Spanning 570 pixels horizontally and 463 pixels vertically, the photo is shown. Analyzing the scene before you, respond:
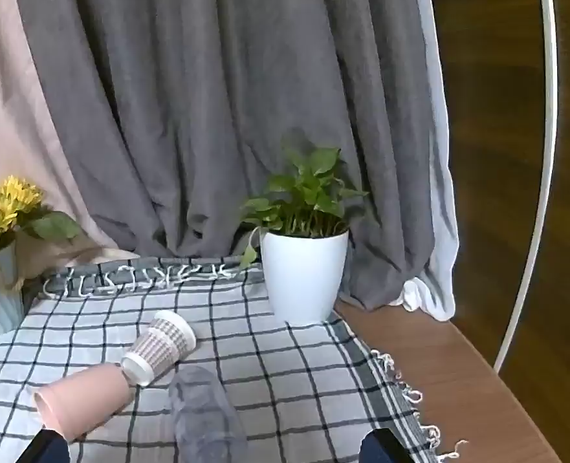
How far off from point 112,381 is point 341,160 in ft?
1.597

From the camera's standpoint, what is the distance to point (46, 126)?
0.658 metres

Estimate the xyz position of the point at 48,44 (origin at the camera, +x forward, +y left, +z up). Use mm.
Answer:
(568, 388, 363)

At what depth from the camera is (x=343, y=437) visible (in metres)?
0.406

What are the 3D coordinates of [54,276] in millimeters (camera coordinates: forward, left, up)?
(700, 459, -74)

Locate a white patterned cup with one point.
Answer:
[160,347]

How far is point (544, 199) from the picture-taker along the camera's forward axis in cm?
44.3

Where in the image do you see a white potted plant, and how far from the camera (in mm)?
(303, 273), 595 mm

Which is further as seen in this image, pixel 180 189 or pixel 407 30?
pixel 180 189

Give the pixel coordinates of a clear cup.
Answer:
(205, 419)

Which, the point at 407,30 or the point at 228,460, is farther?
the point at 407,30

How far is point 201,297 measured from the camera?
0.707 meters

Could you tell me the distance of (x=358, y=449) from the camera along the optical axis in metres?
0.389

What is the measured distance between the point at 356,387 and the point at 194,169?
0.433 m

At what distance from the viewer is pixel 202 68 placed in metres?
0.595

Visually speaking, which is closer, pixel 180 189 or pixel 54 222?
pixel 54 222

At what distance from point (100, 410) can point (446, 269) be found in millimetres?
582

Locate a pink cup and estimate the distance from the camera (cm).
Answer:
(81, 395), 37.2 cm

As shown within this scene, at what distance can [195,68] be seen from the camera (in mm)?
598

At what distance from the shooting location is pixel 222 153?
66.2 cm

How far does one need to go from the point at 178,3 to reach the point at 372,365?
653mm
